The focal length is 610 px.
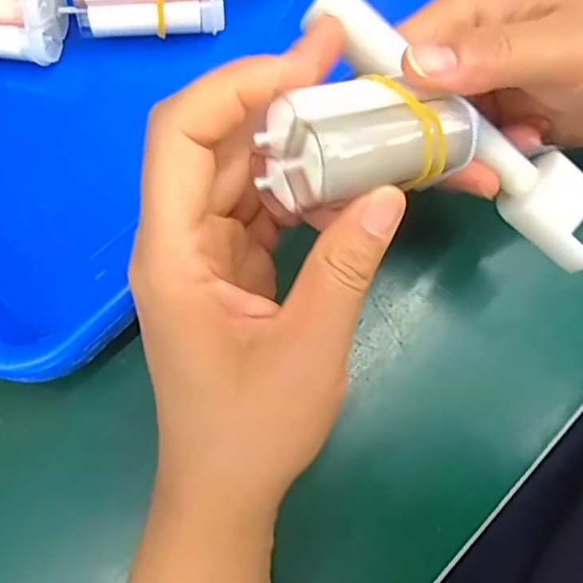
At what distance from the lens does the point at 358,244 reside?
17.0cm

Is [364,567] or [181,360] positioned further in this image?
[364,567]

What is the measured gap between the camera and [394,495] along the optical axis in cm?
25.6

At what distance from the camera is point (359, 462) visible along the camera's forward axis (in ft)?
0.852

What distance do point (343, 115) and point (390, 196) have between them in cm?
2.7

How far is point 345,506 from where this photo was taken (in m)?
0.253

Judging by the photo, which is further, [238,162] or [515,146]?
[515,146]

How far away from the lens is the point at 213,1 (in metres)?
0.264

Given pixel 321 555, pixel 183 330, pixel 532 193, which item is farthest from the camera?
pixel 321 555

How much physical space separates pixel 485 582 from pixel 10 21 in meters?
0.366

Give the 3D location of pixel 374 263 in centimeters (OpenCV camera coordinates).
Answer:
(2.4, -0.8, 17.2)

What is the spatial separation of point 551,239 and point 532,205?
14 mm

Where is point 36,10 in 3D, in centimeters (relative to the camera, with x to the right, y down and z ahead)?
(-10.9, -12.0, 25.1)

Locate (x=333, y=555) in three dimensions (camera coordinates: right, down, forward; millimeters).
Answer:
(17, 104, 245)

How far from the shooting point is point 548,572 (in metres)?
0.258

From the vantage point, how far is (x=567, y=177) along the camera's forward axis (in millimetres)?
219

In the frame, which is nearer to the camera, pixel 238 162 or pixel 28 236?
pixel 238 162

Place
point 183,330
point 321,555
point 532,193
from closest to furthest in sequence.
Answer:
point 183,330 → point 532,193 → point 321,555

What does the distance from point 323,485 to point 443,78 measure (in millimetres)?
166

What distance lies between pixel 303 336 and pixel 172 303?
3.6 centimetres

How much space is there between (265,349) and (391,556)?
0.437 feet

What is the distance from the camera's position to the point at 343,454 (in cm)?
26.1

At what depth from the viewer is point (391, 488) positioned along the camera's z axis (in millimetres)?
258
